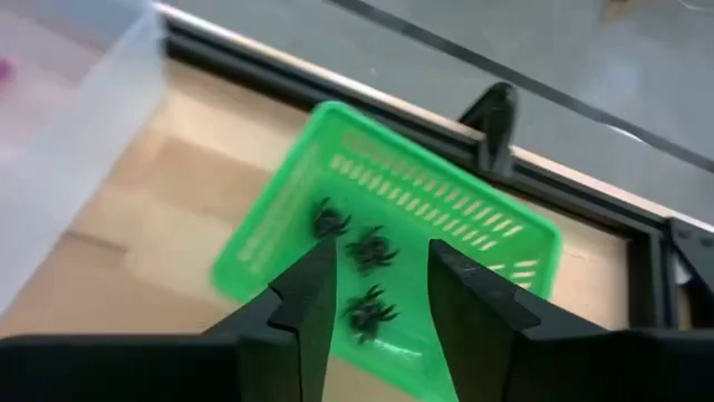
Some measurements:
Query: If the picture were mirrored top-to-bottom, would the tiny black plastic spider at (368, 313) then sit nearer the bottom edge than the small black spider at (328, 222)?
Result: no
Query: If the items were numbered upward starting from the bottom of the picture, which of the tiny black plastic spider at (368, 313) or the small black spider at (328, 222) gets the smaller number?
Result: the tiny black plastic spider
